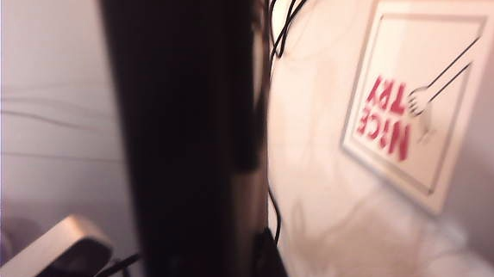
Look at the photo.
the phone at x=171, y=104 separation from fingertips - 0.05 m
